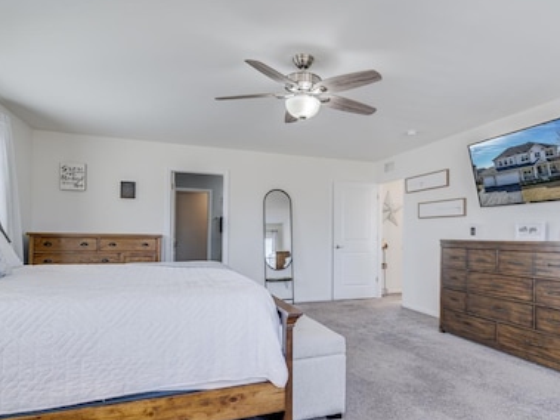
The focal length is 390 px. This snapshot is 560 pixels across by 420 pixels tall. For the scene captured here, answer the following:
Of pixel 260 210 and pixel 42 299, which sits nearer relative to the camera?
pixel 42 299

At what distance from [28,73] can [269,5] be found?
232 centimetres

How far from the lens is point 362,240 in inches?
261

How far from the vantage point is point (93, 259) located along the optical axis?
16.2 ft

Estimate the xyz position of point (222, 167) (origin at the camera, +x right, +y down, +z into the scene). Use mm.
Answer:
(-811, -595, 6064)

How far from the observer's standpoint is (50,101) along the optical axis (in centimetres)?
426

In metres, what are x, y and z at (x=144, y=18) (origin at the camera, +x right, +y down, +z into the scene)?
(-0.80, -1.15, 2.62)

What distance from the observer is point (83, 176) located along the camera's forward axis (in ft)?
18.1

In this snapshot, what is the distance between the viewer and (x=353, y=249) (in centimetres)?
657

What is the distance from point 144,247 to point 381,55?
143 inches

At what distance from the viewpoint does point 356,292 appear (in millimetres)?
6547

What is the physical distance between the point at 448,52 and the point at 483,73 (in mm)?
537

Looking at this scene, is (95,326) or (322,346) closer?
(95,326)

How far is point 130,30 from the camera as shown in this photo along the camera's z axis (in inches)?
109

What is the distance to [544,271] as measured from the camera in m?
3.00

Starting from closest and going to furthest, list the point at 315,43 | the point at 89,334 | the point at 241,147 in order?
the point at 89,334, the point at 315,43, the point at 241,147

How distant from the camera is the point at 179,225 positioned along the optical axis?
26.0ft

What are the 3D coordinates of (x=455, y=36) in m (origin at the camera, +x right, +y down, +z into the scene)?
(1.16, -1.12, 2.53)

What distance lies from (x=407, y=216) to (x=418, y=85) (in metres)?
2.90

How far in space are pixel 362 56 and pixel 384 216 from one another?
198 inches

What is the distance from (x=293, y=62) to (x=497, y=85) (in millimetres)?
1788

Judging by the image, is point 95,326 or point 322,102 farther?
point 322,102

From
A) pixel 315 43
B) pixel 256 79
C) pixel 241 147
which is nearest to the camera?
pixel 315 43
